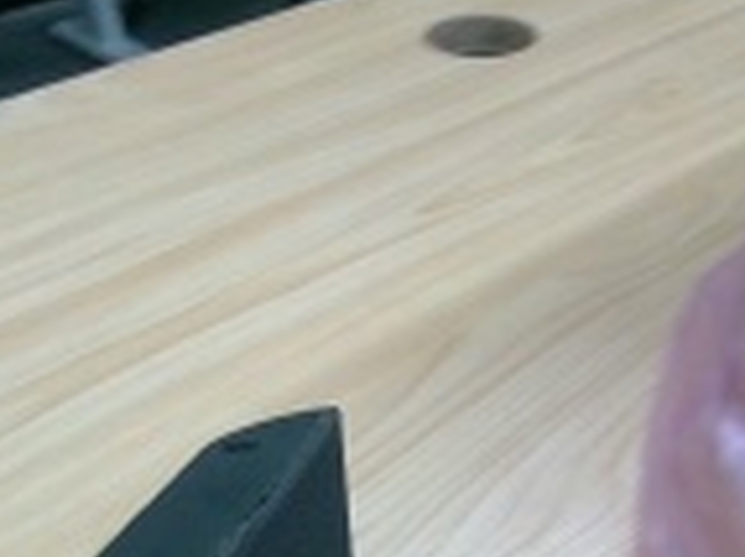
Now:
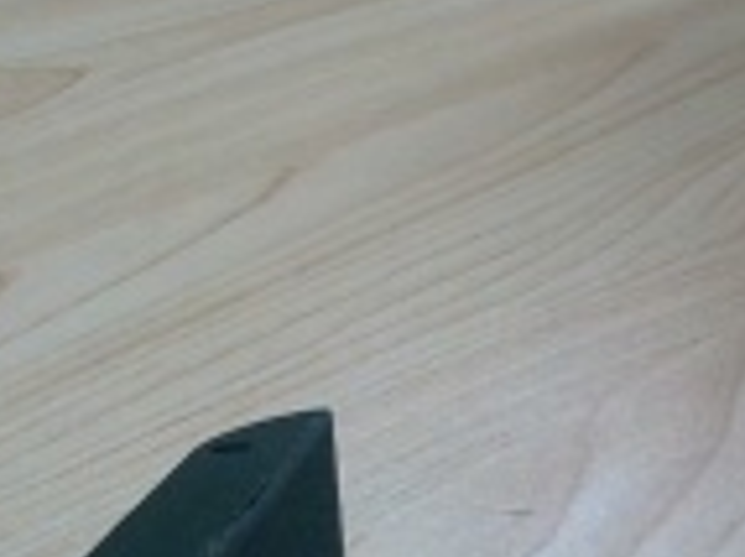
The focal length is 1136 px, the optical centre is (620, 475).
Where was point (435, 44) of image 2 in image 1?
[251, 372]
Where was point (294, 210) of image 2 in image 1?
out of view
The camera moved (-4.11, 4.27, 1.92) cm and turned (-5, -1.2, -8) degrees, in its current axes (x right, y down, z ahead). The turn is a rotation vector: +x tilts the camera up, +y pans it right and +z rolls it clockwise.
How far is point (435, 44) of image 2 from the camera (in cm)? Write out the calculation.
In image 1: (251, 372)
Lens distortion: small
With the camera's turn undone = (251, 372) rotated by (5, 1.2, 8) degrees = (297, 223)
Parallax in y = 223 - 44 = 179 px
Pixels from centre = 223 - 475 = -252 px
Depth = (focal length * move down - pixels from centre * move ahead) / parallax = (1136 * 4.27 - (-252) * 1.92) / 179 = (4850.72 - (-483.84)) / 179 = 5334.56 / 179 = 29.8 cm
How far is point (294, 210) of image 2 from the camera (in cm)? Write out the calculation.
In image 1: out of view, so can't triangulate
Estimated depth ~ 24.0 cm
